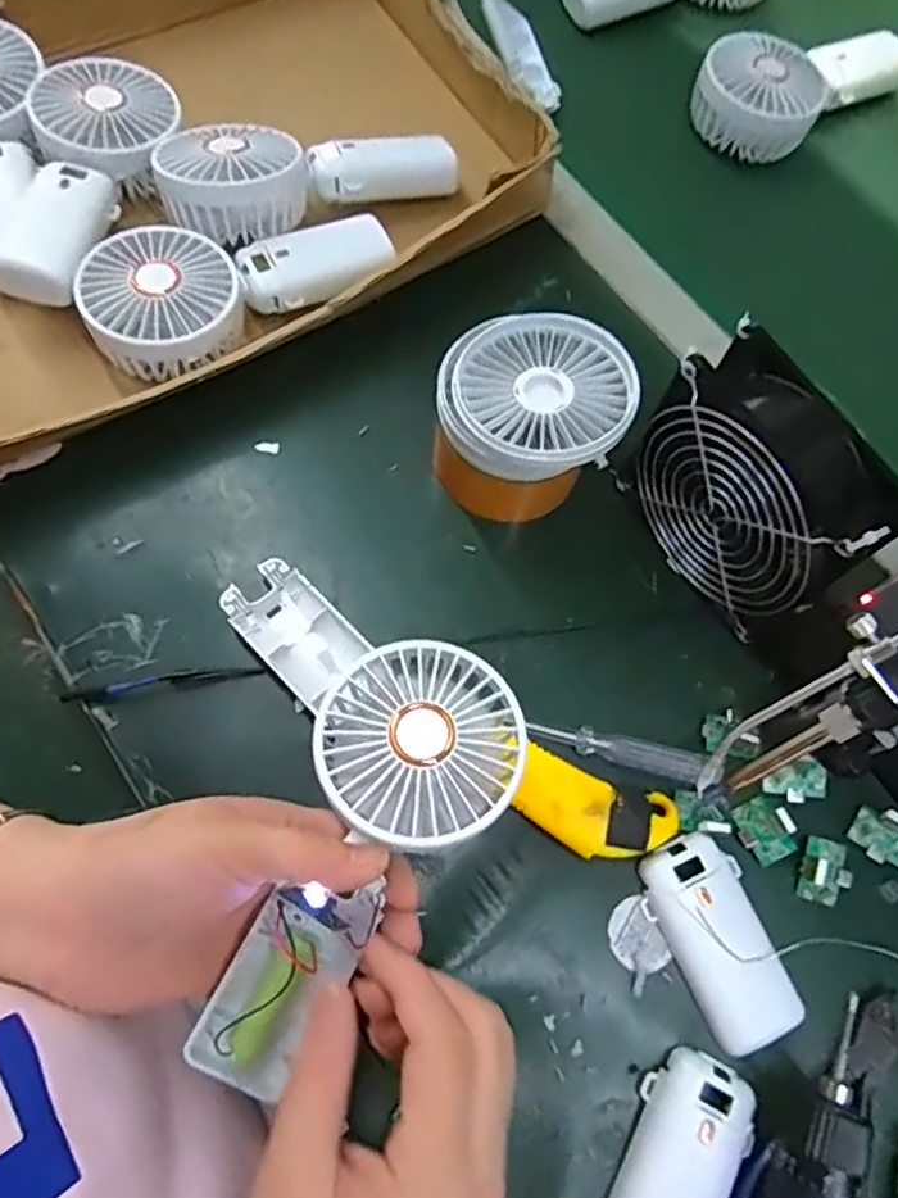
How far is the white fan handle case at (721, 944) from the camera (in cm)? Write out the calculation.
Endpoints: (672, 841), (768, 1046)
Actual span: about 10.7 cm
Span in the image = sqrt((768 - 672)^2 + (1046 - 841)^2) = 226 px
Focal length: about 750 px
Depth = focal length * actual span / span in the image = 750 * 10.7 / 226 = 35.5 cm
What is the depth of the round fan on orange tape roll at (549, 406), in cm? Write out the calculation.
Endpoints: (527, 313), (527, 523)
Actual span: about 11.2 cm
Span in the image = 523 - 313 = 210 px
Depth = focal length * actual span / span in the image = 750 * 11.2 / 210 = 40.0 cm
